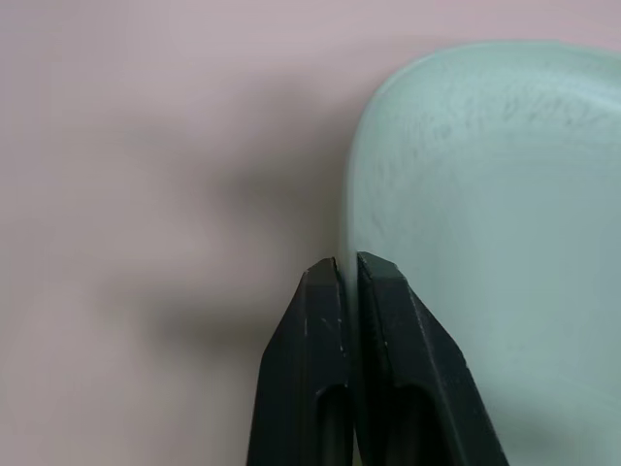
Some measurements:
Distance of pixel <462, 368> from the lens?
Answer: 0.064 m.
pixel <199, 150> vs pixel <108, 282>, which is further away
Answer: Pixel <199, 150>.
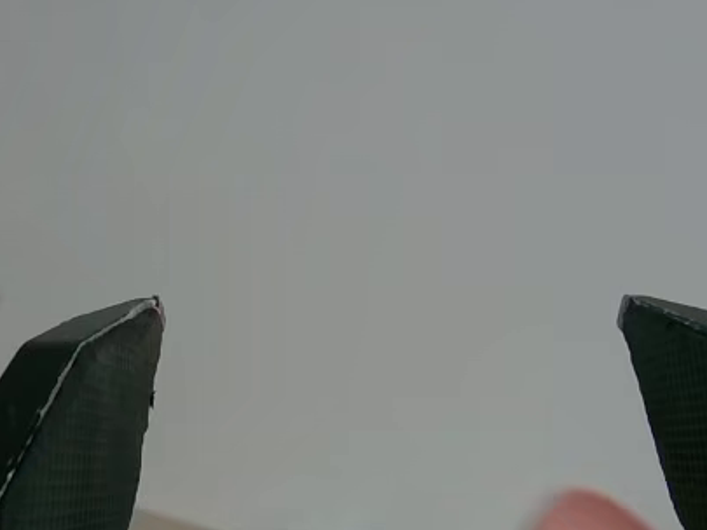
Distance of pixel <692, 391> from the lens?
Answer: 0.085 m.
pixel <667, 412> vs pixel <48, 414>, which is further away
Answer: Pixel <667, 412>.
